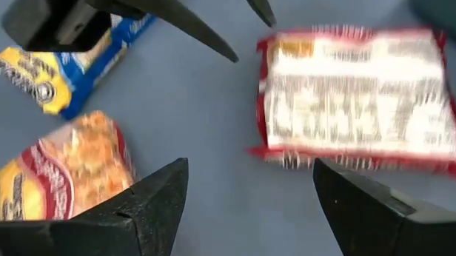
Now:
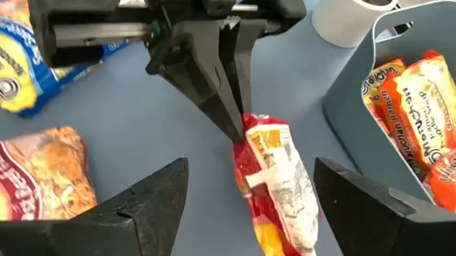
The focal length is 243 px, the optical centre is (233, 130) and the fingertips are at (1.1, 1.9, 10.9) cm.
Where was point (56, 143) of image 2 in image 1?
[86, 130]
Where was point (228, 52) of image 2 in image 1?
out of view
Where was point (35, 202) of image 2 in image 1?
[67, 191]
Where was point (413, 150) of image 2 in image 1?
out of view
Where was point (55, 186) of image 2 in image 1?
[87, 172]
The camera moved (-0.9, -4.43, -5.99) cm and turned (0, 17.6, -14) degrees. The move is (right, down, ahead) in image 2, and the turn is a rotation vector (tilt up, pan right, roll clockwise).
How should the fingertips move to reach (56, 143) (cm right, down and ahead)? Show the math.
Match in image 1: (86, 130)
Lens distortion: small
With the camera's turn undone = (86, 130) rotated by (0, -17.6, 14) degrees = (-37, 73)
Disparity in x = -37 - 56 = -93 px
Pixels from centre = -37 - 233 = -270 px
Depth = (focal length * move right - pixels from centre * move ahead) / disparity = (243 * (-0.9) - (-270) * (-5.99)) / (-93) = (-218.7 - 1617.3) / (-93) = -1836 / (-93) = 19.7 cm
Right of the camera ~ -14.6 cm
Down from the camera ~ 1.0 cm
From the fingertips = (right, down, depth) - fingertips = (-14.6, 1.0, 19.7) - (1.1, 1.9, 10.9) = (-15.7, -0.9, 8.8) cm
Between the fingers? no
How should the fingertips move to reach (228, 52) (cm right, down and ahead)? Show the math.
Match in image 1: out of view, so can't triangulate
Depth by eye ~ 16.3 cm
Right of the camera = (x - centre x) * depth / focal length = (228 - 233) * 16.3 / 243 = -0.3 cm
Down from the camera = (y - centre y) * depth / focal length = (52 - 130) * 16.3 / 243 = -5.2 cm
From the fingertips = (right, down, depth) - fingertips = (-0.3, -5.2, 16.3) - (1.1, 1.9, 10.9) = (-1.4, -7.1, 5.4) cm
Between the fingers? no
